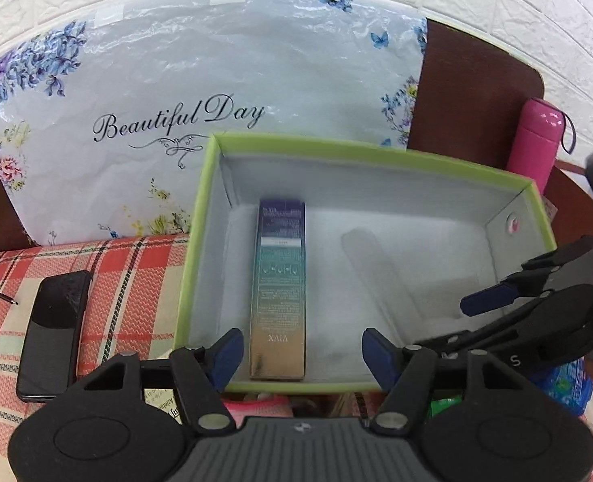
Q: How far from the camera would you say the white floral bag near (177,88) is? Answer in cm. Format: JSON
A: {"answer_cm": 23.1}
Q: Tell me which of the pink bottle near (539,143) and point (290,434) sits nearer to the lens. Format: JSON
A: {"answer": "point (290,434)"}
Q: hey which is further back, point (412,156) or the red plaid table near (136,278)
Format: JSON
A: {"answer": "red plaid table near (136,278)"}
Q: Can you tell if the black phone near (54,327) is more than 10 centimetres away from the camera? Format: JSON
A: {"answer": true}
